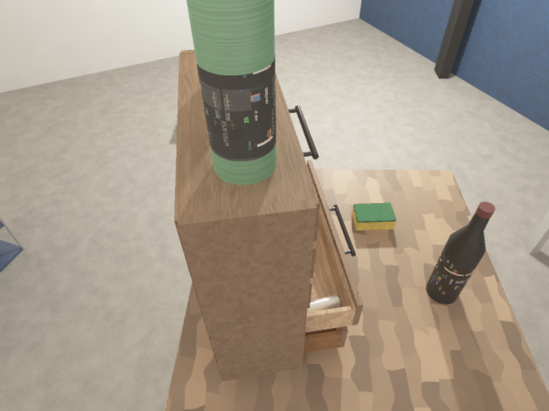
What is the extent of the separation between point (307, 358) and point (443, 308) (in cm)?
35.5

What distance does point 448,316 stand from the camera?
0.922 m

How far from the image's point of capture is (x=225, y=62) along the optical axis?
39.5 cm

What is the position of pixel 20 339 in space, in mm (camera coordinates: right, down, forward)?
(-1001, 528, 1533)

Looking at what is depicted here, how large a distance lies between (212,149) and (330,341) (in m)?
0.527

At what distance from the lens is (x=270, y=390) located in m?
0.811

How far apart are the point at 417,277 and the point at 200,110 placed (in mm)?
694

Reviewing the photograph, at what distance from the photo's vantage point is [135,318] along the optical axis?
1.588 m

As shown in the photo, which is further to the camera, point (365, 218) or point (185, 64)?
point (365, 218)

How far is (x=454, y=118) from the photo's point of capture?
2.563 meters

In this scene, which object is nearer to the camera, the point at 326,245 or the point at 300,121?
the point at 300,121

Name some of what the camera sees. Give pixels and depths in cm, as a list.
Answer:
- sponge (373, 216): 109.6 cm
- bottle (460, 258): 82.2 cm

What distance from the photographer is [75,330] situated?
1.558 m

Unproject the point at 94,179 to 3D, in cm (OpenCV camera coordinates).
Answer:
(-101.1, -14.7, 219.2)

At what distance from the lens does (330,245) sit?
85.3cm

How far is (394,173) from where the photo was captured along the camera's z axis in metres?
1.282

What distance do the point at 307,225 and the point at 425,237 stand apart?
0.701 m

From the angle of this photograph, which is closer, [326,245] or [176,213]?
[176,213]
